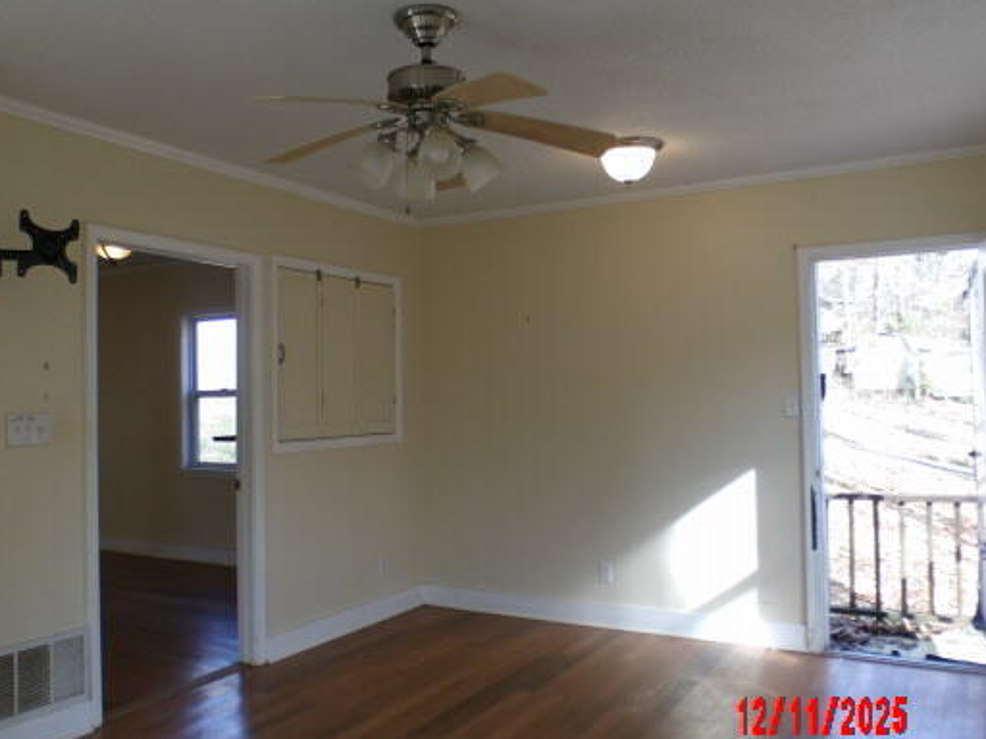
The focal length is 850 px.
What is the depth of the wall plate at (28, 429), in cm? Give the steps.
Opposite edges: (5, 429), (51, 429)
True size ~ 18.1 cm
Size in the image = 51 - 5 = 46 px
Distance from the camera = focal length * true size / size in the image = 850 * 18.1 / 46 = 334.5 cm
